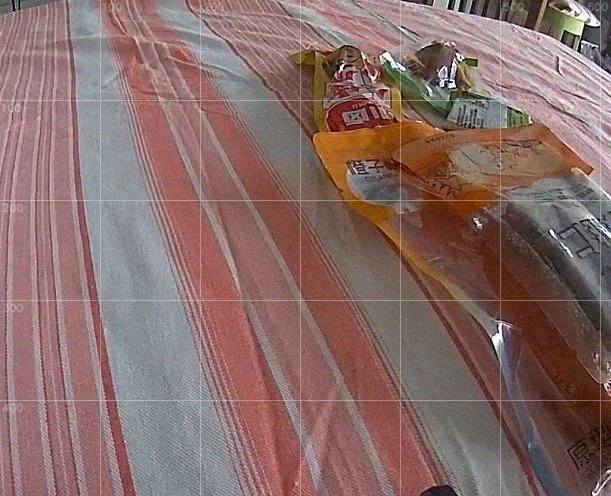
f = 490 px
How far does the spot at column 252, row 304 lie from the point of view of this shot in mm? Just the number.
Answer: 150
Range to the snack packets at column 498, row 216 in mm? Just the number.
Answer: 168
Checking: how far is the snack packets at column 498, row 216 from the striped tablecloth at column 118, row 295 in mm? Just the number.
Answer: 133
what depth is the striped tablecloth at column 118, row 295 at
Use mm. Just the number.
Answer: 144
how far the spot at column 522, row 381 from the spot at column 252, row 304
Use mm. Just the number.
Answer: 91
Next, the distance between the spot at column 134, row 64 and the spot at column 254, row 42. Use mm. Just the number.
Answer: 95
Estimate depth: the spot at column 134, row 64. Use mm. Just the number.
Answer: 285
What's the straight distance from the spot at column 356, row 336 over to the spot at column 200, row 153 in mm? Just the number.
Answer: 112
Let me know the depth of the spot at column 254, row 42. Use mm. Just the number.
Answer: 340
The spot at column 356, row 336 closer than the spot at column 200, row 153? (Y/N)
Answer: Y.
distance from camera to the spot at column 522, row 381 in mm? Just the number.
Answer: 143
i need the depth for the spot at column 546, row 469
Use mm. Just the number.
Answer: 124
